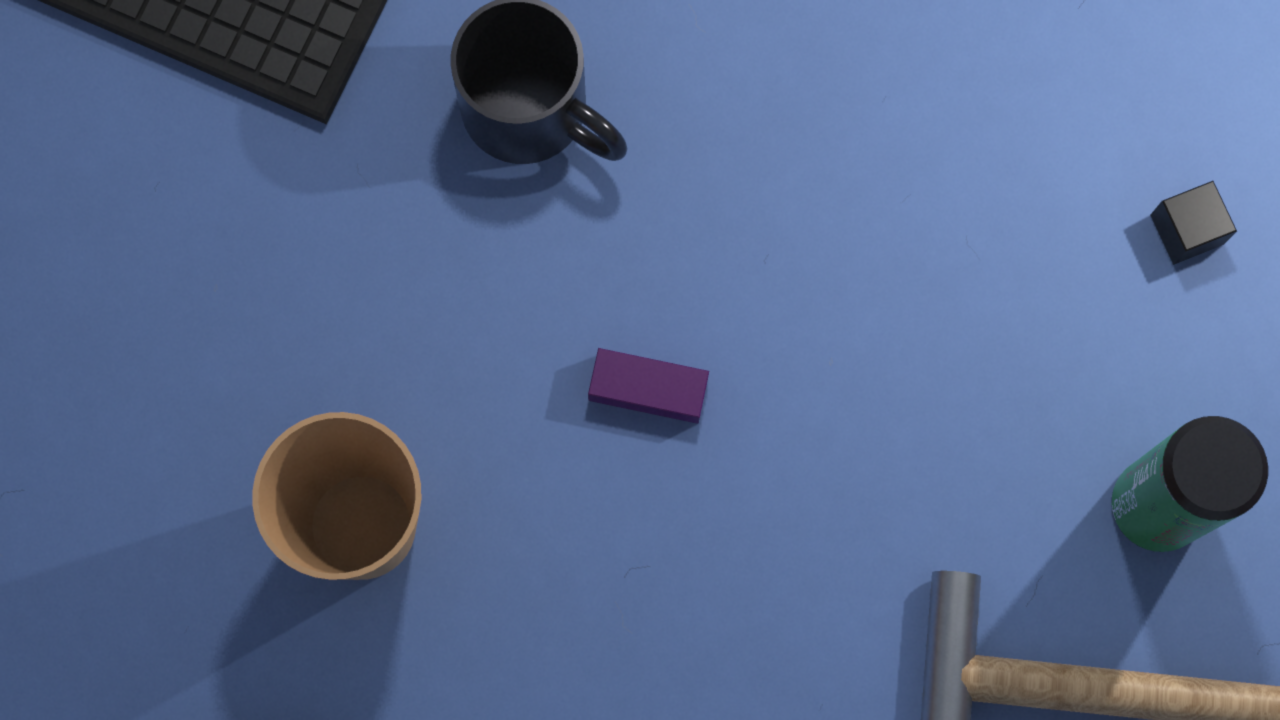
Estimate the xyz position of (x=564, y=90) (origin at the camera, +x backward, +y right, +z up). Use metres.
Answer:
(-1.338, -0.043, 0.155)

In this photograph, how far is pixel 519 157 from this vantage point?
1.32 m

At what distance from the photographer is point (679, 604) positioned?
1282 mm

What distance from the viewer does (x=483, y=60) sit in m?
1.34

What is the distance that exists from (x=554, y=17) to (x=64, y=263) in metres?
0.31

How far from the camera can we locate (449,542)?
4.226 feet

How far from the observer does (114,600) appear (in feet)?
4.20

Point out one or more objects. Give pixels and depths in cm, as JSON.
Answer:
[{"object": "can", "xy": [1190, 484], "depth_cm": 116.1}, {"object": "block", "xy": [1193, 222], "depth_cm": 129.5}]

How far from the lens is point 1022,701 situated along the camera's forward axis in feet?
4.11

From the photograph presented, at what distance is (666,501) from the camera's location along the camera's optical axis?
1293 millimetres

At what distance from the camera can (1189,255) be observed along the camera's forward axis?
1312 mm

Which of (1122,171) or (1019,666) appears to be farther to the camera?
(1122,171)

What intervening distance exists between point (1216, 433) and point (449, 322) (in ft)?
1.40

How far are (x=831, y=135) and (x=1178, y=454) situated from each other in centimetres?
29.3

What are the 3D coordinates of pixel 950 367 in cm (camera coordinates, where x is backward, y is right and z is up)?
(-131.0, 17.4, -0.4)

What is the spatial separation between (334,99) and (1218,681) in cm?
58.7
